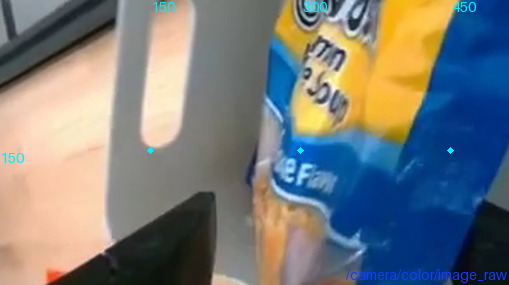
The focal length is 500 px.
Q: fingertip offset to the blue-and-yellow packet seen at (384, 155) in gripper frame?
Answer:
6mm right; 23mm up; 23mm back
